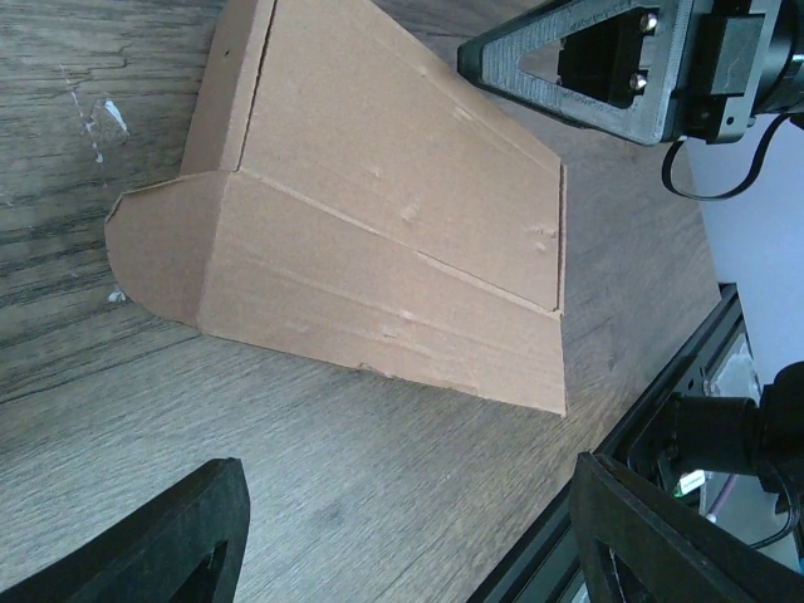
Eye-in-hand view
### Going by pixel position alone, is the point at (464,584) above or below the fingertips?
below

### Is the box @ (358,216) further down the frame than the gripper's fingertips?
no

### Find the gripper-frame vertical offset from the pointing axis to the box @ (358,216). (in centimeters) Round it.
3 up

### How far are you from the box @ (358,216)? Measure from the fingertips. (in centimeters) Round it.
10

